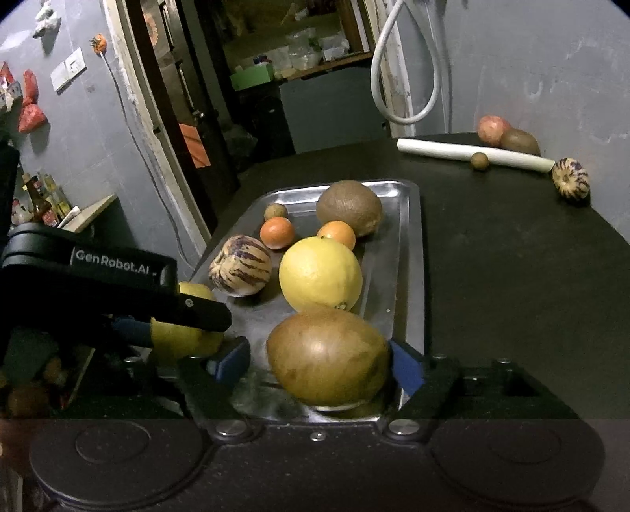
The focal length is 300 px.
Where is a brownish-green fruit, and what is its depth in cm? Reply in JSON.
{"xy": [328, 358], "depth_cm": 11.4}
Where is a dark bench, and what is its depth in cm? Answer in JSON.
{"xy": [512, 256], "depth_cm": 21.6}
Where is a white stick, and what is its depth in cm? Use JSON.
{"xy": [454, 151], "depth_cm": 37.3}
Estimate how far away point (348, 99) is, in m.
1.006
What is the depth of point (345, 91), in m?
0.986
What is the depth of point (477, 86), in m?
0.449
